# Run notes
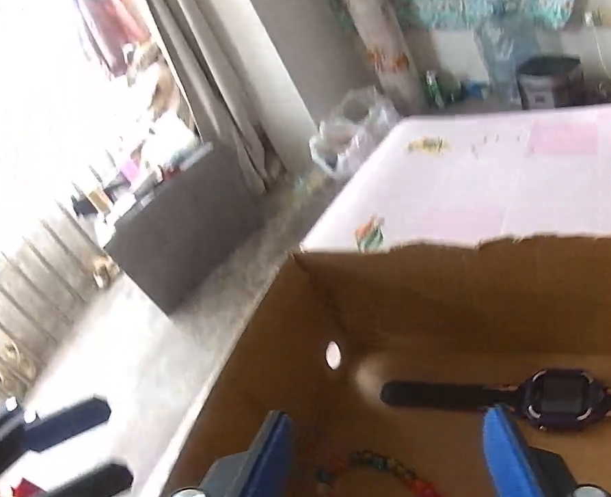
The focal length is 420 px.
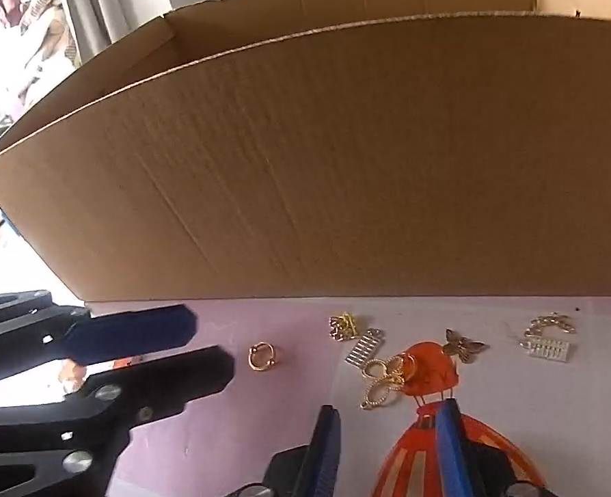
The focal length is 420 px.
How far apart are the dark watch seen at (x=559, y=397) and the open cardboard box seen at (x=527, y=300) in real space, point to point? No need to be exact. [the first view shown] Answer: 7 cm
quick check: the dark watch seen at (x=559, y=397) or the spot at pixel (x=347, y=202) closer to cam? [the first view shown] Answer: the dark watch seen at (x=559, y=397)
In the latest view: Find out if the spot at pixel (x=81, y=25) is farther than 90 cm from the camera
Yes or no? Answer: yes
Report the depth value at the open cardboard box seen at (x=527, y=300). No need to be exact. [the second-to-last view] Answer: 23 cm
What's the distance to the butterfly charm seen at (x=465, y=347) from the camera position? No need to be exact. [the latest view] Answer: 14 cm
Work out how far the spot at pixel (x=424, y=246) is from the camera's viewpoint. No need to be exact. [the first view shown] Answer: 25 cm
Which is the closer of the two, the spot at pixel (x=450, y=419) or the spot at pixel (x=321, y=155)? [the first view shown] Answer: the spot at pixel (x=450, y=419)
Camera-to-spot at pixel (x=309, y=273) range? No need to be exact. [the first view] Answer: 31 cm
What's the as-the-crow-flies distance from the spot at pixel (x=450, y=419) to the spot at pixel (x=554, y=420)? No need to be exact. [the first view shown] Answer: 8 cm
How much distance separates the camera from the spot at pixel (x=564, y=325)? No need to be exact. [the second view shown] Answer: 14 cm
